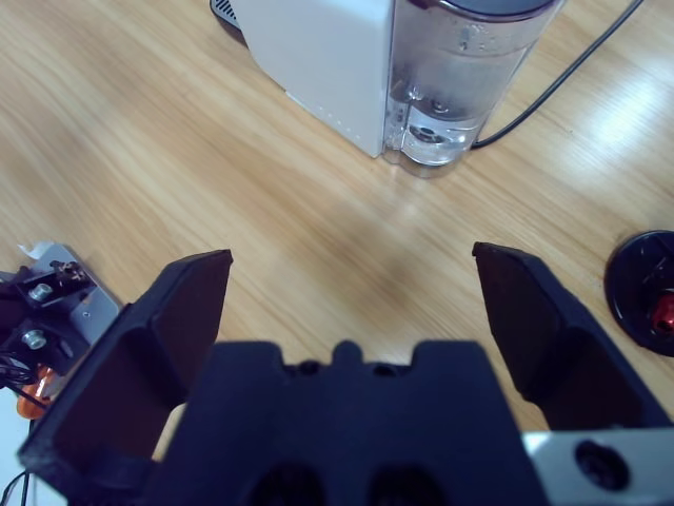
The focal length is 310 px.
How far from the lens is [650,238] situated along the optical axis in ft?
0.884

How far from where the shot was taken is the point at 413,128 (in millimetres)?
248

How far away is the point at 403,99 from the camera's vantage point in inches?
8.90

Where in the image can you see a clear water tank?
(458, 85)

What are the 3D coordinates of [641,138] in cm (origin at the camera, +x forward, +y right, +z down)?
(30.0, 29.3, -12.8)

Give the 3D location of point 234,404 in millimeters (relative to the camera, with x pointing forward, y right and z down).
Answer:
(50, -18, 22)

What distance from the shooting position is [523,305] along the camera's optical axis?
0.088 m

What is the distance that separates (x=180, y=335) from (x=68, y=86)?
457 mm

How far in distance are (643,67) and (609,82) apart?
48mm

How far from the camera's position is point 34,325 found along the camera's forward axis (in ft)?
0.850

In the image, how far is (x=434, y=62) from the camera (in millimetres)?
182

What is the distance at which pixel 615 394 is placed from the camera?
6.1 cm

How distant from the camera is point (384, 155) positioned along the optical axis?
30.7 centimetres

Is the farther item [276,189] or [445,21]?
[276,189]

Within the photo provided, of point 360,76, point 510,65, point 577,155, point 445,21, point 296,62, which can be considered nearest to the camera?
point 445,21

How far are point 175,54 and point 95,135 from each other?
0.129 meters

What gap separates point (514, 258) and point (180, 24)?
463mm

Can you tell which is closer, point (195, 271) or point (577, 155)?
point (195, 271)
